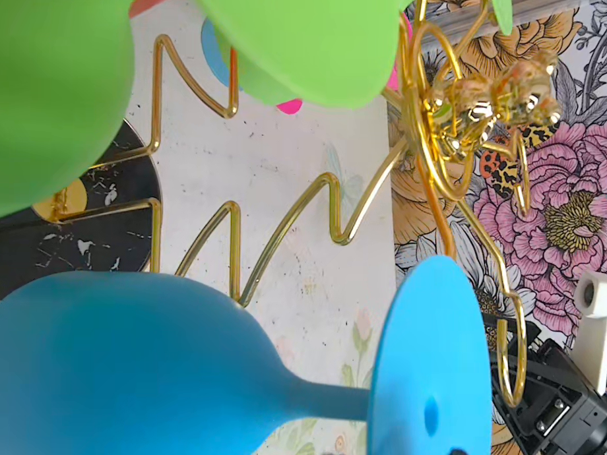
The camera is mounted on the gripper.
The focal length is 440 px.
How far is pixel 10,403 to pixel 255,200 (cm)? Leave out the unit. 36.2
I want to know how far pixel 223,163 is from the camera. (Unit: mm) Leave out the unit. 484
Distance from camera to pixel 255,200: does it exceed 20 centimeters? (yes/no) yes
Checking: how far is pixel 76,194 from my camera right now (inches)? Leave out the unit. 13.7
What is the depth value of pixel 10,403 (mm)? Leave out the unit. 165
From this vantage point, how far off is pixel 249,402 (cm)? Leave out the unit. 14.1
